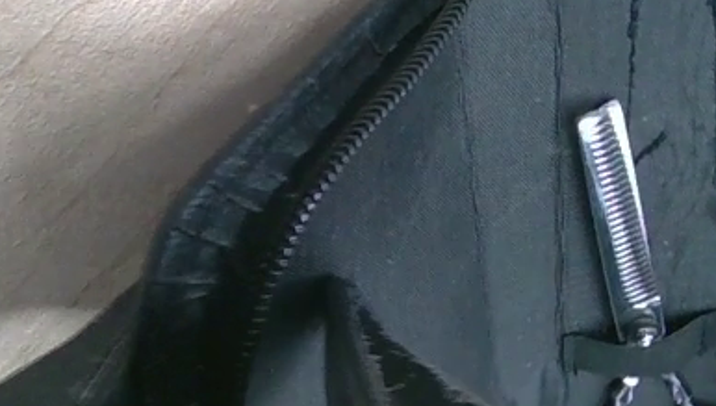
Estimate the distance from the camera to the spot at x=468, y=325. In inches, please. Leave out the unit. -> 7.3
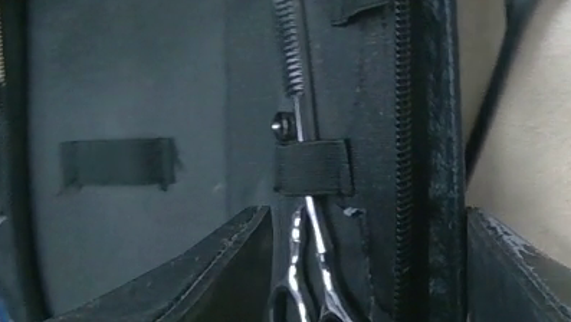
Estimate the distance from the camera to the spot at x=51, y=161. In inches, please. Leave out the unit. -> 10.5
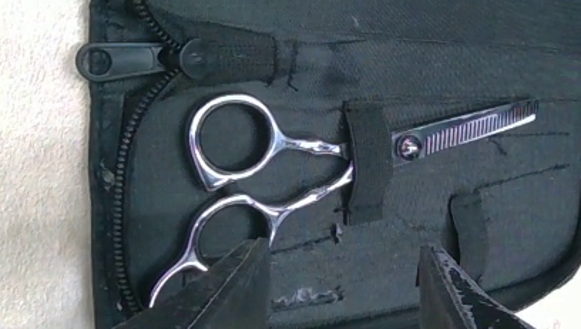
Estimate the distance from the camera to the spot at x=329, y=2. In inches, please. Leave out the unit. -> 7.3
